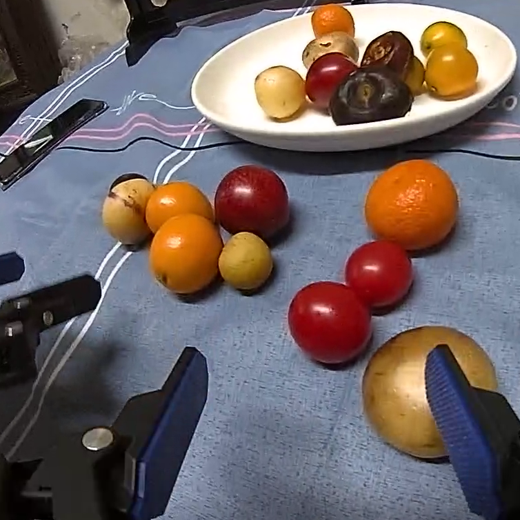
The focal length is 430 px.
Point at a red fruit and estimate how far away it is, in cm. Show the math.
Pixel: (326, 317)
Edge pixels: (299, 292), (360, 352)
Span in pixels = √((360 - 299)² + (352 - 292)²) = 86 px
Real span ≈ 3.3 cm
Depth = focal length × real span / span in pixels = 430 × 3.3 / 86 = 16.5 cm
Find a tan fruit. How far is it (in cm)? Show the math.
Pixel: (246, 264)
Edge pixels: (231, 285), (261, 239)
Span in pixels = √((261 - 231)² + (285 - 239)²) = 55 px
Real span ≈ 2.6 cm
Depth = focal length × real span / span in pixels = 430 × 2.6 / 55 = 20.3 cm
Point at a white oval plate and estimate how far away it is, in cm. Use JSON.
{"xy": [223, 93], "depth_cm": 33.3}
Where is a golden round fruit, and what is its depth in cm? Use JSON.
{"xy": [127, 198], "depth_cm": 22.6}
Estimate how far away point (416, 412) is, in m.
0.12
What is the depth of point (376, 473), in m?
0.13
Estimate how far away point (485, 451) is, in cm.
7.1
